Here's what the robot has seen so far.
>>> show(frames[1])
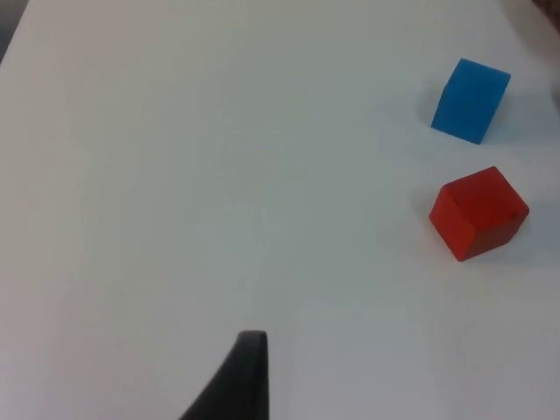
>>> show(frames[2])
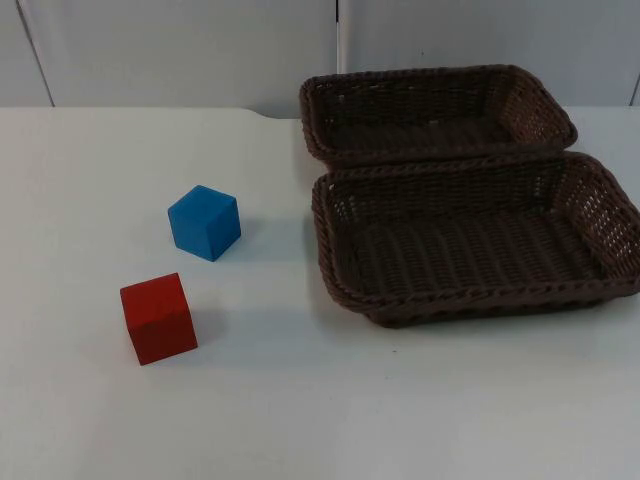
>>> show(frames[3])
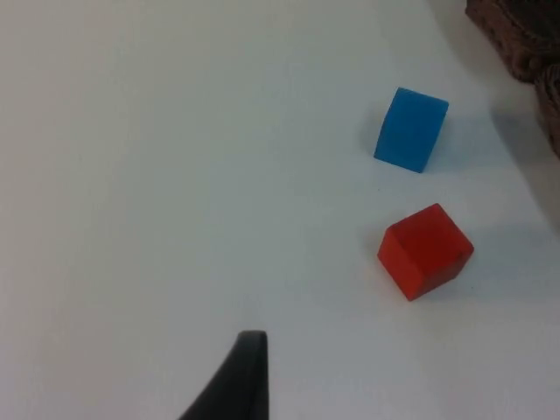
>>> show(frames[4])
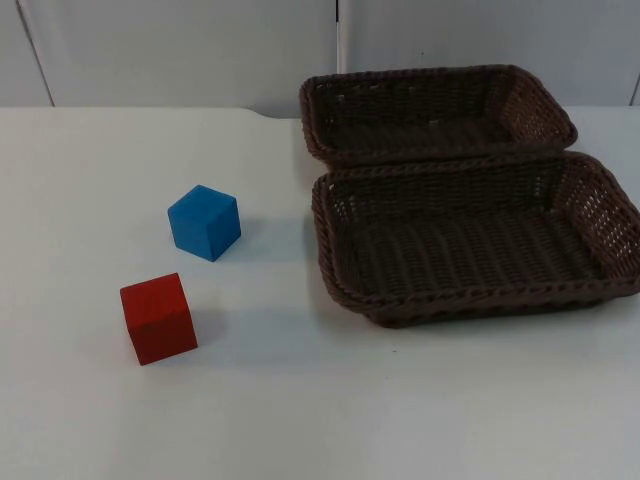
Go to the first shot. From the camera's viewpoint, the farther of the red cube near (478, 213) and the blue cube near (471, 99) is the blue cube.
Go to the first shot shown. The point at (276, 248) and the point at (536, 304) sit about 21 centimetres from each other.
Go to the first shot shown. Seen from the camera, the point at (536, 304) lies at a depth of 42 centimetres.
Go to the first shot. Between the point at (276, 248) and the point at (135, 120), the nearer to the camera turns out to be the point at (276, 248).
